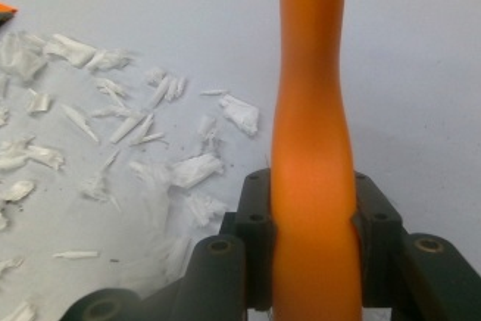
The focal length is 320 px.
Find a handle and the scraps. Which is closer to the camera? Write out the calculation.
Handle: at (311, 147), depth ~ 8.8 cm
Scraps: at (80, 121), depth ~ 21.8 cm
Compare the depths: 8.8 < 21.8
Closer to the camera: handle
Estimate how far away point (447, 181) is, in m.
0.171
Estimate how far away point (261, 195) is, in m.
0.091
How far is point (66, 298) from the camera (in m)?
0.171
